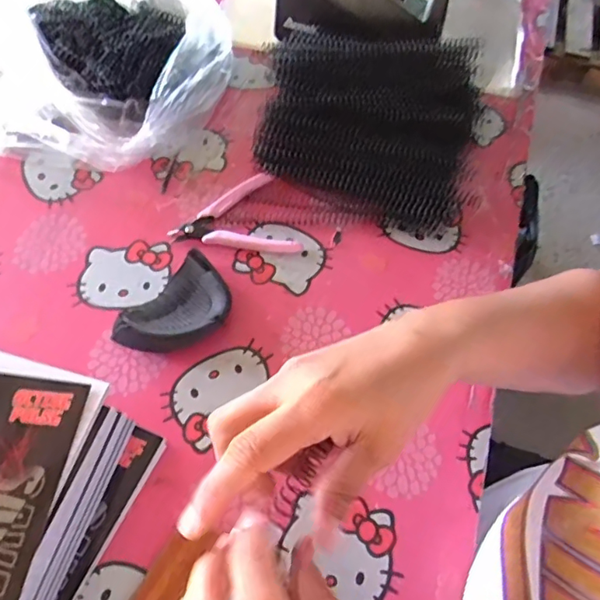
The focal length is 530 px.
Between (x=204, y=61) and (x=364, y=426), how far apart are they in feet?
1.636

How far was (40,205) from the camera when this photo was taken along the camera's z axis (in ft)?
1.686

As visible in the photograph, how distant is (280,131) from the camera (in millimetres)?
537

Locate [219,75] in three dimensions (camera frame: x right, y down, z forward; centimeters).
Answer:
(-9.1, -25.4, 59.6)

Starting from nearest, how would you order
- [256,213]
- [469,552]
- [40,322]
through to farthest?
[469,552] < [40,322] < [256,213]

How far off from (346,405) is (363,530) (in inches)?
7.80

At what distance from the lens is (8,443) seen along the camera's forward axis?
0.340 metres

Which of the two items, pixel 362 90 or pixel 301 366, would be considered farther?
pixel 362 90

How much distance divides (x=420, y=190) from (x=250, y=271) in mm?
186

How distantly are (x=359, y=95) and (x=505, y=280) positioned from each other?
242 millimetres

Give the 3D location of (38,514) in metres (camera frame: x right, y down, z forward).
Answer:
(-0.158, 0.130, 0.318)

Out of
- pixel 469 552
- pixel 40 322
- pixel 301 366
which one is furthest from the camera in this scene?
pixel 40 322

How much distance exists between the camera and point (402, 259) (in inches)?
20.23

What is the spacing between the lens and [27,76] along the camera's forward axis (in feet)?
1.854

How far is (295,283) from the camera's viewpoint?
1.596 ft

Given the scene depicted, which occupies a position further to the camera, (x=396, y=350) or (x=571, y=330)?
(x=571, y=330)

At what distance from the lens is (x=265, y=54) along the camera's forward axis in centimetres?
64.7

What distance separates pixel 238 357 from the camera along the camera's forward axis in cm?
44.4

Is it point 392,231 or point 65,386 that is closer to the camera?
point 65,386

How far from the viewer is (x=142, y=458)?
1.291 ft

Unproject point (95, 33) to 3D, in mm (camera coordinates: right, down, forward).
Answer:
(-227, -296, 583)

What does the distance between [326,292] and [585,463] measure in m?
0.263

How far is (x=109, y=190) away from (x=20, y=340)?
17.6cm
